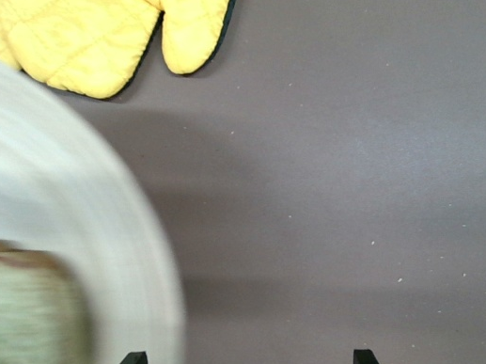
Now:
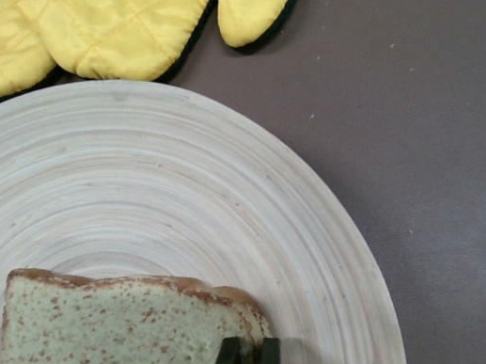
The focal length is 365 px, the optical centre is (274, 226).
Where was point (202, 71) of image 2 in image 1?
[150, 86]
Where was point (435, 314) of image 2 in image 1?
[300, 264]
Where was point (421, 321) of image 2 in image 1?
[292, 267]
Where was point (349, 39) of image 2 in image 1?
[260, 73]
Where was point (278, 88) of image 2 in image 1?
[209, 108]
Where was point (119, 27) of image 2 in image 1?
[82, 51]
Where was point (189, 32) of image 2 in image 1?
[138, 56]
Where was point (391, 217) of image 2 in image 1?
[279, 206]
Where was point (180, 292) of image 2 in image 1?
moved
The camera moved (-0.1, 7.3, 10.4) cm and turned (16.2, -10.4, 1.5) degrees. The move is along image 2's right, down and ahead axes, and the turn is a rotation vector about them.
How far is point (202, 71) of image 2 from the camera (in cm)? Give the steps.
In image 1: (150, 86)
Lens distortion: small
Without the rotation = (150, 86) rotated by (-16.2, 10.4, -1.5) degrees = (224, 201)
Shift in y = 201 − 71 = 130 px
Pixels from centre = 201 − 226 = -25 px
Depth = (focal length × move down − pixels from centre × move ahead) / shift = (365 × 7.3 − (-25) × 10.4) / 130 = (2664.5 − (-260)) / 130 = 2924.5 / 130 = 22.5 cm
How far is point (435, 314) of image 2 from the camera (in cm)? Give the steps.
In image 1: (300, 264)
Lens distortion: small
Without the rotation = (300, 264) rotated by (-16.2, 10.4, -1.5) degrees = (376, 376)
Shift in y = 376 − 314 = 62 px
Pixels from centre = 376 − 226 = 150 px
Depth = (focal length × move down − pixels from centre × move ahead) / shift = (365 × 7.3 − 150 × 10.4) / 62 = (2664.5 − 1560) / 62 = 1104.5 / 62 = 17.8 cm
